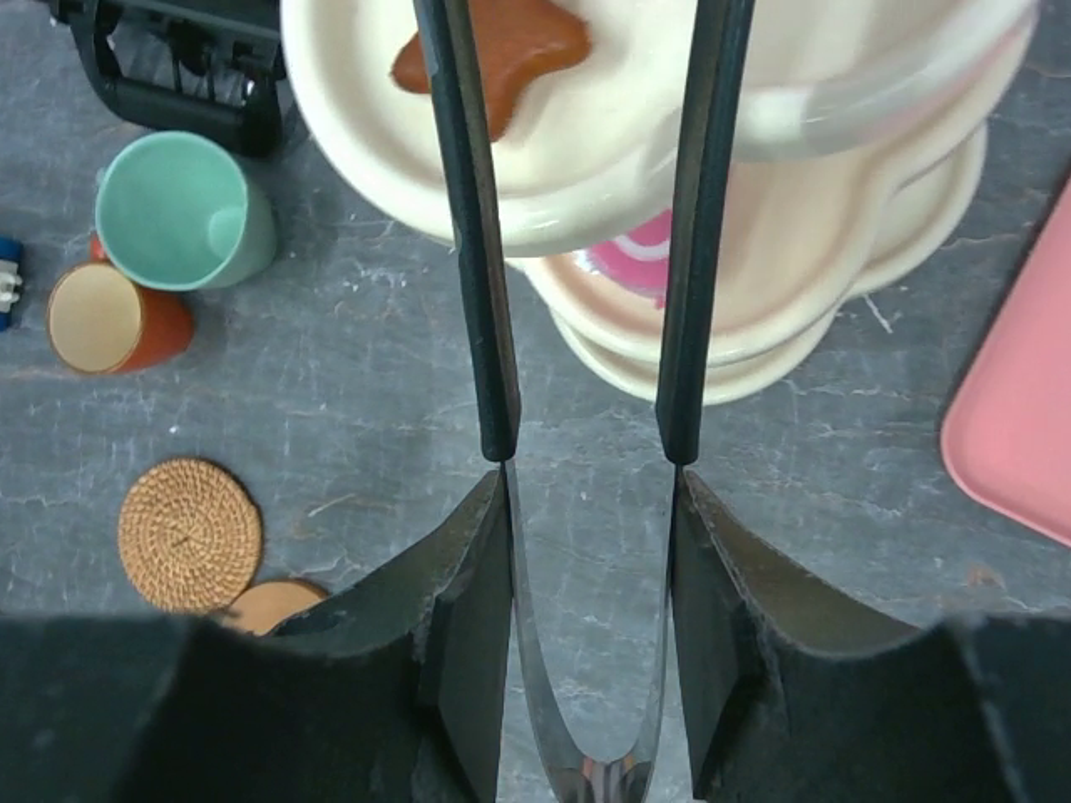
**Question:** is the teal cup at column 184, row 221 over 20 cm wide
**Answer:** No

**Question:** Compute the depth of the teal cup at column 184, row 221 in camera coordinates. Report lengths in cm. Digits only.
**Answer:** 43.6

